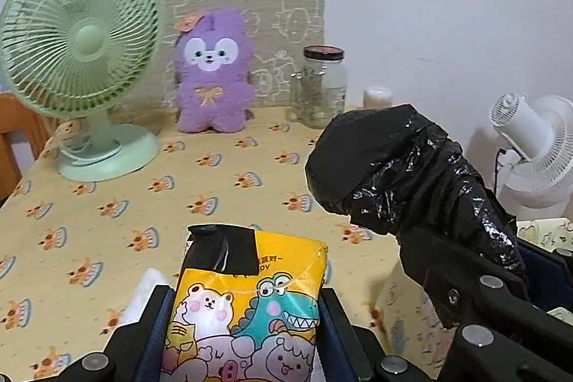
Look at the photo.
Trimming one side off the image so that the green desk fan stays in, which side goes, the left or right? Right
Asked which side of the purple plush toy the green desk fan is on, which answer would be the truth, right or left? Left
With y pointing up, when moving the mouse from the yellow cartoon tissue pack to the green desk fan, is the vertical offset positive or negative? Positive
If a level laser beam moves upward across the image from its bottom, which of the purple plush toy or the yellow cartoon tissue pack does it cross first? The yellow cartoon tissue pack
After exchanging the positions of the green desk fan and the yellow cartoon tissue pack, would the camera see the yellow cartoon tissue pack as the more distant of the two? Yes
